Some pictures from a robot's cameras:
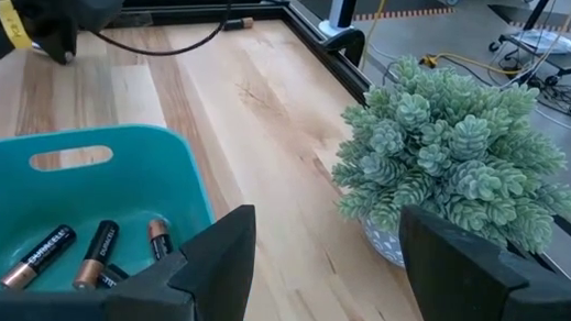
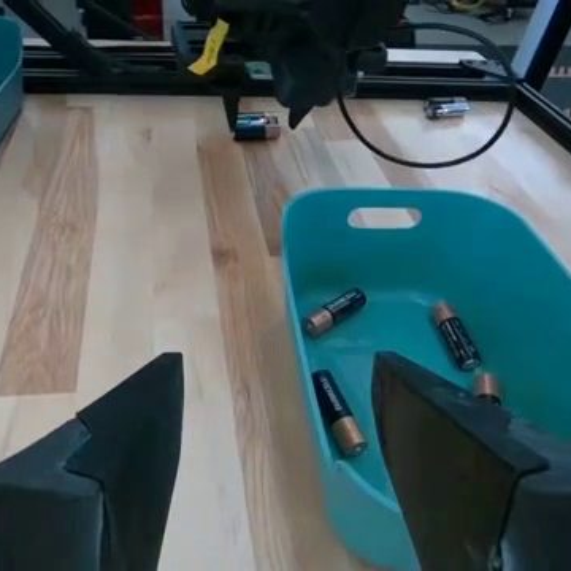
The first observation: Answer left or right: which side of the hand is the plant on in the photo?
Right.
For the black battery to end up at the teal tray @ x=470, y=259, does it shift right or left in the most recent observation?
Right.
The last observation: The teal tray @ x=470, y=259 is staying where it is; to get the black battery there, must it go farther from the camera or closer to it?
Closer.
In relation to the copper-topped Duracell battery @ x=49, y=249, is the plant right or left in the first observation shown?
Right.
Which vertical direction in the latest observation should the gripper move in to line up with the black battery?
Up.
